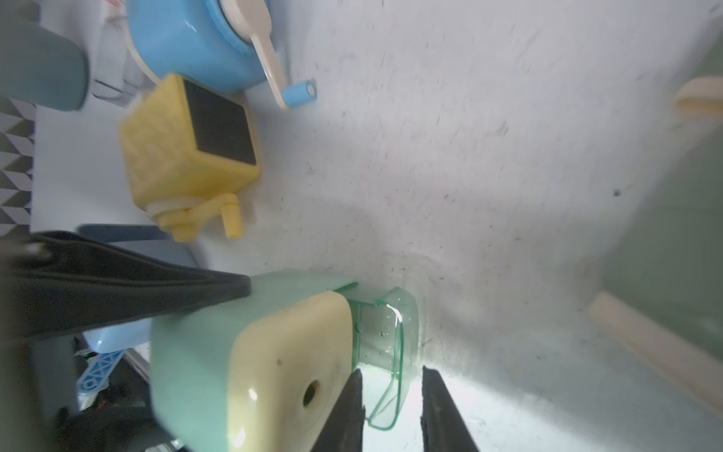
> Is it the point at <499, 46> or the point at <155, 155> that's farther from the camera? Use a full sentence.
Of the point at <499, 46> and the point at <155, 155>, the one farther from the camera is the point at <155, 155>.
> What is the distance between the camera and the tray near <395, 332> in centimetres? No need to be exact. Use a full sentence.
In this image, the depth of the tray near <395, 332> is roughly 14 centimeters.
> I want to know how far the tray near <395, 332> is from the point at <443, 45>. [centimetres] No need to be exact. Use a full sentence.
Measured in 3D, the distance from the tray near <395, 332> to the point at <443, 45> is 14 centimeters.
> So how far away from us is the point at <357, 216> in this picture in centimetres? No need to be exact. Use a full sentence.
From the viewpoint of this photo, the point at <357, 216> is 15 centimeters away.
